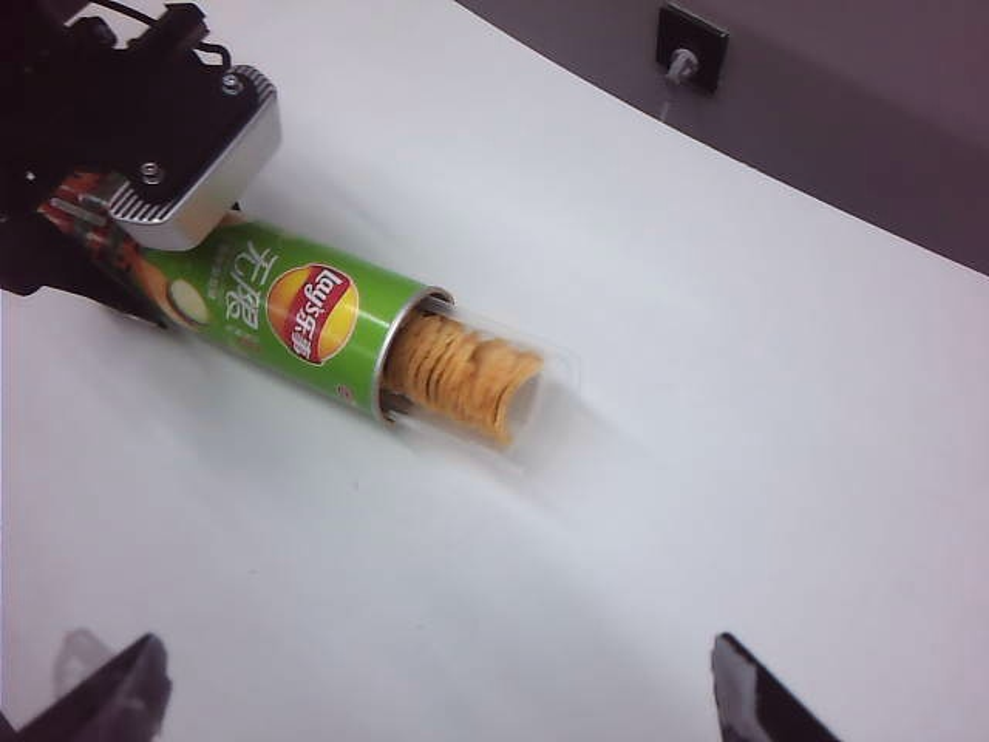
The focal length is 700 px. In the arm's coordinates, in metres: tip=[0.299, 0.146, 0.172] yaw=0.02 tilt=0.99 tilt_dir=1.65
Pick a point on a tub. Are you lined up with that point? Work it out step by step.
Tub: at (295, 309)
Where the gripper would land if lowered straight down: (529, 684)
Error right in the image ≈ -0.099 m
Error up in the image ≈ 0.145 m
Image right, in the arm's axes = (cos(yaw), sin(yaw)) = (cos(0.02), sin(0.02)) = (1.000, 0.020)
Image up, in the arm's axes = (-sin(yaw), cos(yaw)) = (-0.020, 1.000)
Move = error right * image right + error up * image up = -0.099 * (1.000, 0.020) + 0.145 * (-0.020, 1.000) = (-0.102, 0.143) m
New position = tip + move = (0.299, 0.146) + (-0.102, 0.143) = (0.197, 0.289) m
Distance to move = sqrt((-0.102)^2 + 0.143^2) = 0.176 m
Lined up (within 0.02 m)? 0.176 >= 0.02, so no
